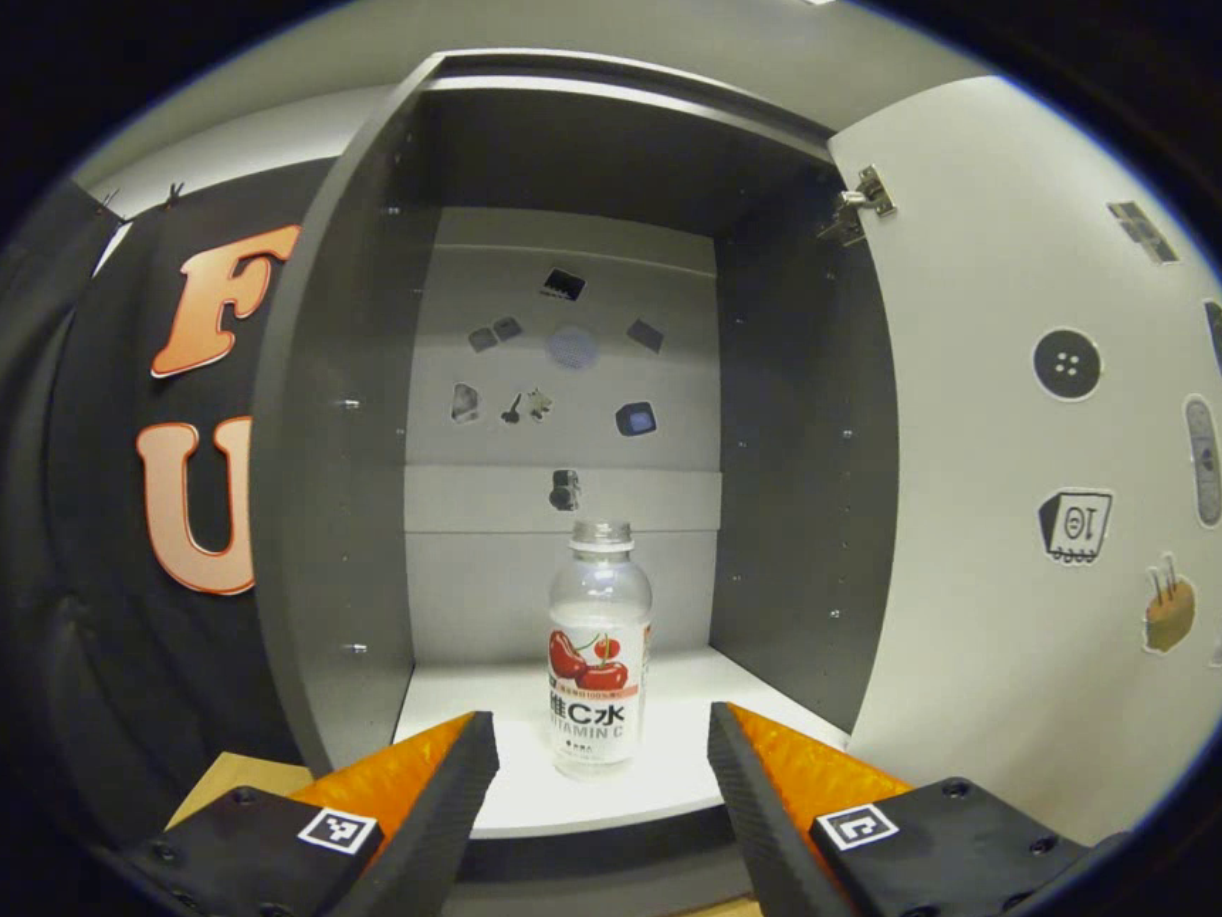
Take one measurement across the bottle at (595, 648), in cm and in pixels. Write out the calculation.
Physical size: about 5.9 cm
Edges: (547, 647), (648, 650)
Size in the image = sqrt((648 - 547)^2 + (650 - 647)^2) = 101 px
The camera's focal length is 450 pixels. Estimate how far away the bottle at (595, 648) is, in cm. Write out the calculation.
Distance from the camera = focal length * physical size / size in the image = 450 * 5.9 / 101 = 26.3 cm
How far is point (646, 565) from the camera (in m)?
0.493
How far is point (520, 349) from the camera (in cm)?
45.6
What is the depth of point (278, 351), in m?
0.134
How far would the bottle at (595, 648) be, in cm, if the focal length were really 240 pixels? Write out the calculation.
Distance from the camera = focal length * physical size / size in the image = 240 * 5.9 / 101 = 14.0 cm
